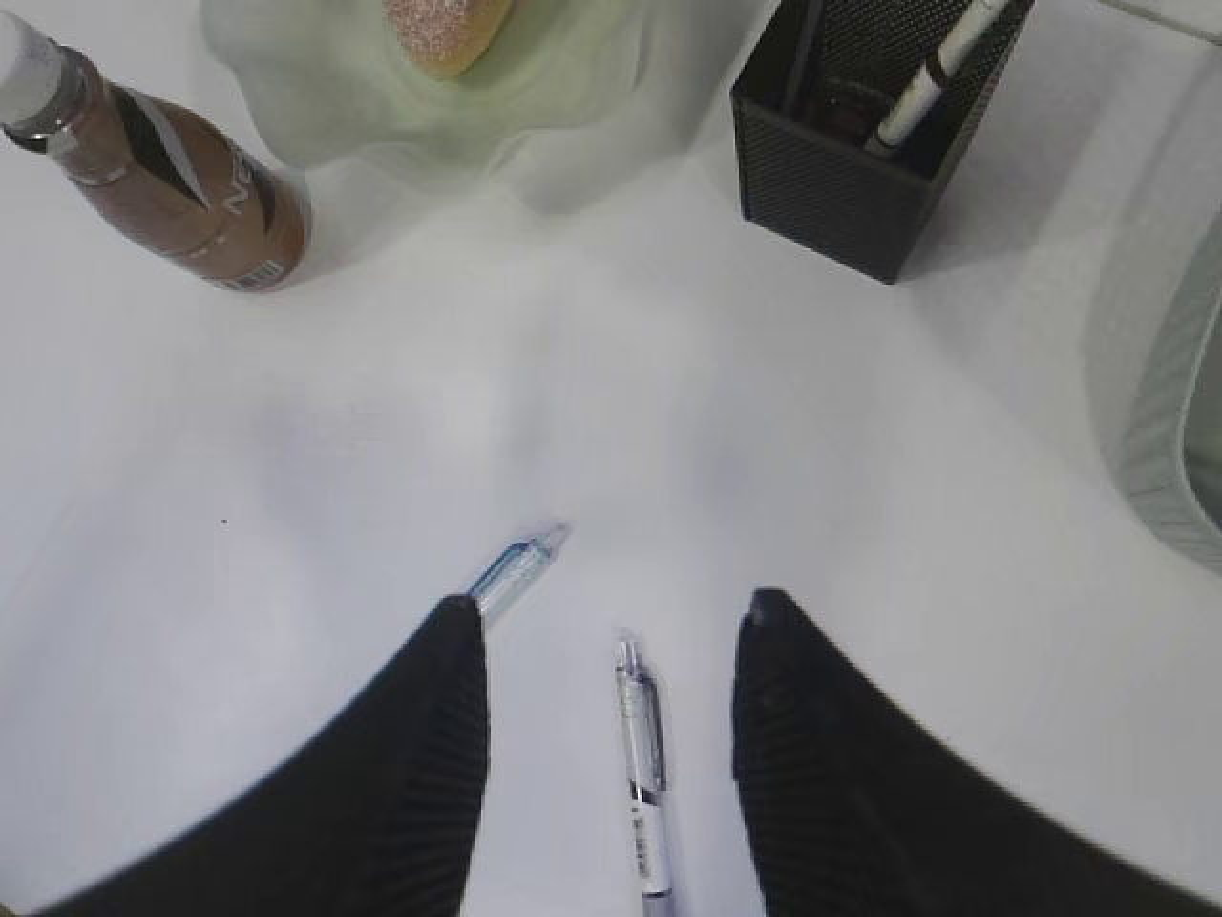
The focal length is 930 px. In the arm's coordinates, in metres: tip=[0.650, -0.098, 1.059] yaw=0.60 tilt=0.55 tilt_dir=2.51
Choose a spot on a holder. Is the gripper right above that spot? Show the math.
Holder: pixel (850, 205)
Going straight down, the gripper lands at: (722, 538)
Gap right in the image ≈ 0.050 m
Gap up in the image ≈ 0.121 m
Image right, in the arm's axes = (cos(yaw), sin(yaw)) = (cos(0.60), sin(0.60)) = (0.825, 0.565)
Image up, in the arm's axes = (-sin(yaw), cos(yaw)) = (-0.565, 0.825)
Move = gap right * image right + gap up * image up = 0.050 * (0.825, 0.565) + 0.121 * (-0.565, 0.825) = (-0.027, 0.128) m
Goal = tip + move = (0.650, -0.098) + (-0.027, 0.128) = (0.623, 0.030) m
Length of the move = sqrt((-0.027)^2 + 0.128^2) = 0.131 m
Lined up (within 0.02 m)? 0.131 >= 0.02, so no
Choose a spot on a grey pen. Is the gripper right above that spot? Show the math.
Grey pen: pixel (634, 679)
Going straight down, the gripper lands at: (722, 538)
Gap right in the image ≈ -0.036 m
Gap up in the image ≈ -0.056 m
Image right, in the arm's axes = (cos(yaw), sin(yaw)) = (cos(0.60), sin(0.60)) = (0.825, 0.565)
Image up, in the arm's axes = (-sin(yaw), cos(yaw)) = (-0.565, 0.825)
Move = gap right * image right + gap up * image up = -0.036 * (0.825, 0.565) + (-0.056) * (-0.565, 0.825) = (0.002, -0.067) m
Goal = tip + move = (0.650, -0.098) + (0.002, -0.067) = (0.652, -0.165) m
Length of the move = sqrt(0.002^2 + (-0.067)^2) = 0.067 m
Lined up (within 0.02 m)? 0.067 >= 0.02, so no
